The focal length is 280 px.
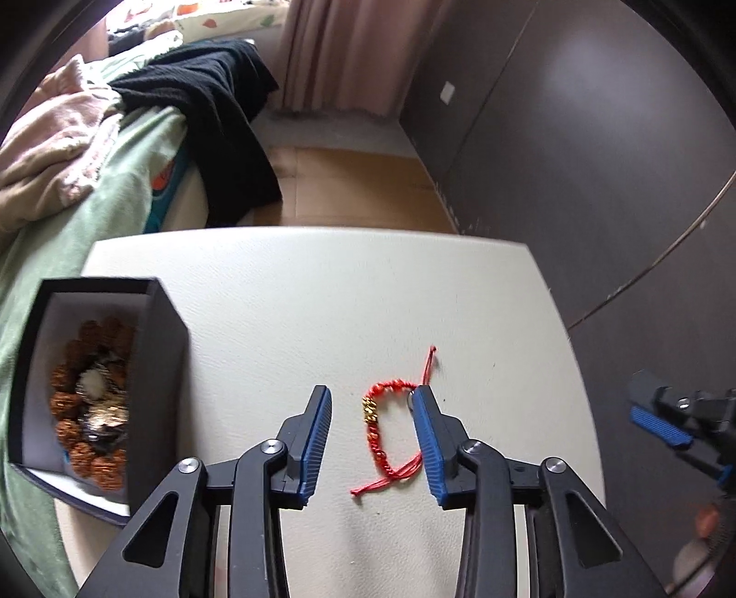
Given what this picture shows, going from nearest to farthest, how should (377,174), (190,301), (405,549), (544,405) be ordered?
(405,549), (190,301), (544,405), (377,174)

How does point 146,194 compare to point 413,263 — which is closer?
point 413,263

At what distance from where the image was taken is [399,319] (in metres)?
0.195

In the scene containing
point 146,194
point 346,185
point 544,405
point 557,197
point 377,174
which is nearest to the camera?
point 544,405

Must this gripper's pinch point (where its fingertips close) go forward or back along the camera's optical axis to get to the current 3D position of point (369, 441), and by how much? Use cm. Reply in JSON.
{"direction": "forward", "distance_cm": 2.1}

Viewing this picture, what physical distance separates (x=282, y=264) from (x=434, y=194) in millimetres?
1003

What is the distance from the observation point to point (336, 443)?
0.148 meters

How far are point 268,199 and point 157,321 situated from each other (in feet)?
2.588

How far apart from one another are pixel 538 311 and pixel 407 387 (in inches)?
6.06

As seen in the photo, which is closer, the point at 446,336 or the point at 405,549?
the point at 405,549

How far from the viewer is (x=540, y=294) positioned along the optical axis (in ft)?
0.793

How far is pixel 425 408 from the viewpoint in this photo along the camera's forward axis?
3.95 inches

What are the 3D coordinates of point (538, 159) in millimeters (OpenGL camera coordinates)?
(438, 417, -554)

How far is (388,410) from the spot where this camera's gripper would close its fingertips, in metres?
0.041

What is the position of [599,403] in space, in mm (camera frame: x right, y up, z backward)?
(494, -180, -443)

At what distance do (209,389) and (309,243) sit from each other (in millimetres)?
128

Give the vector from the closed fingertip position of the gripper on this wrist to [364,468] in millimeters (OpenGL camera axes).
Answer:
(-3, -49, -14)

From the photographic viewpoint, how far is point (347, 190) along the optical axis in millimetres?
921

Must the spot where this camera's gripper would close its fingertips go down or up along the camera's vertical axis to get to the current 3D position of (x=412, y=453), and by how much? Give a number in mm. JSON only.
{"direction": "down", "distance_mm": 45}

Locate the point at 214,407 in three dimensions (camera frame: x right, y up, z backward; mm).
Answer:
(-89, -50, -138)

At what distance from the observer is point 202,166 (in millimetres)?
474

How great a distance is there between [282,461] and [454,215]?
1.034 m

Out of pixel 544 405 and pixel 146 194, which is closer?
pixel 544 405

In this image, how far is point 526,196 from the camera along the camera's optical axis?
62.4cm

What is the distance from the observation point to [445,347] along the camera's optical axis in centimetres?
19.3

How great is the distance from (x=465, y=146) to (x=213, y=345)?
102.6cm

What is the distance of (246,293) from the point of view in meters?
0.176
